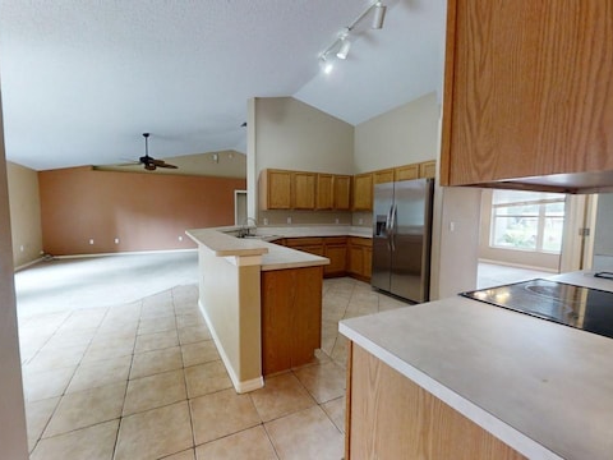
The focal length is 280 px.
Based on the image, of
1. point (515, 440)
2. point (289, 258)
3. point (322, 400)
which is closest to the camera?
point (515, 440)

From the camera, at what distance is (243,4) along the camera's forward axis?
2.18 metres

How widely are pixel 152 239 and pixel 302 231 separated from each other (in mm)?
5161

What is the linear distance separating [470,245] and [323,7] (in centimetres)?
319

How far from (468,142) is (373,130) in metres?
4.84

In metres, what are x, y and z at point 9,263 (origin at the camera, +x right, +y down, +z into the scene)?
(-1.28, 0.14, 1.07)

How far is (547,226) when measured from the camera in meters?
6.55

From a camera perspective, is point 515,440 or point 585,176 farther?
point 585,176

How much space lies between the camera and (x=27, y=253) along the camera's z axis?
5.82 metres

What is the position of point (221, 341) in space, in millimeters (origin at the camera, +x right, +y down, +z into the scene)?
(-760, 971, 2376)

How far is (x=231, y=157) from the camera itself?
8896 millimetres

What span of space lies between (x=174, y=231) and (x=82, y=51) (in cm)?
646

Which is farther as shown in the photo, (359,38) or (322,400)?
(359,38)

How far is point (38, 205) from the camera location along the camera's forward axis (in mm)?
6455

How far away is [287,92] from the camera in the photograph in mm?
4622

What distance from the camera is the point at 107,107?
347 cm

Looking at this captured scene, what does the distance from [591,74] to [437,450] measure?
0.81 m

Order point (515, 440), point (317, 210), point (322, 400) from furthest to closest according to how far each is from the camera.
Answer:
1. point (317, 210)
2. point (322, 400)
3. point (515, 440)

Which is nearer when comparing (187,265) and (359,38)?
(359,38)

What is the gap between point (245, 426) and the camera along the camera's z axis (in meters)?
1.63

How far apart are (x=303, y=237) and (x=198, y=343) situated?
271cm

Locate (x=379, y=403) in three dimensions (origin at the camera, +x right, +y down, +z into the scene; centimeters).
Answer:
(21, 52, 87)

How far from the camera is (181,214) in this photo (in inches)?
323
